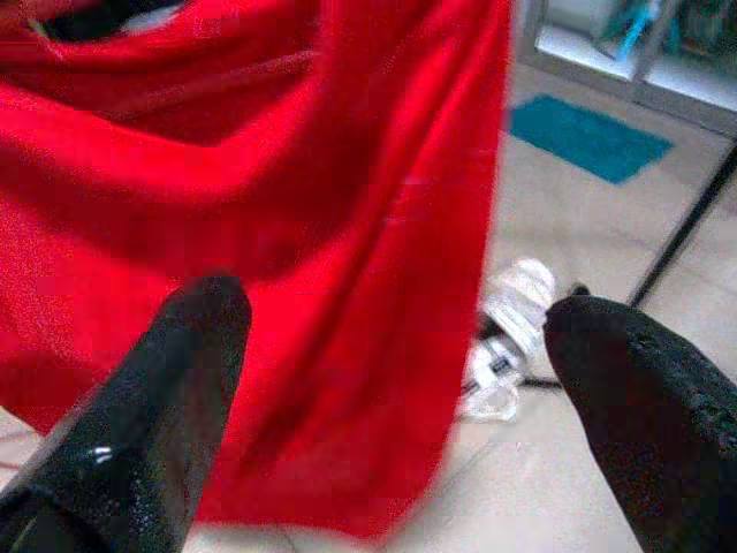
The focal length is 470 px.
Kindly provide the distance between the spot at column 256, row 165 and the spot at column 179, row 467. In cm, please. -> Around 14.7 cm.
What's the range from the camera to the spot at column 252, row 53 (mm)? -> Looks like 177 mm.
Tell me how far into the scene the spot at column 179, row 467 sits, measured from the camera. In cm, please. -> Looks like 6.5 cm.
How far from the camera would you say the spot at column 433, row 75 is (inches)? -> Maybe 7.0 in.
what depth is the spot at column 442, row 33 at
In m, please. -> That's 0.171 m.
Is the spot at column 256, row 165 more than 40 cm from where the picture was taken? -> No
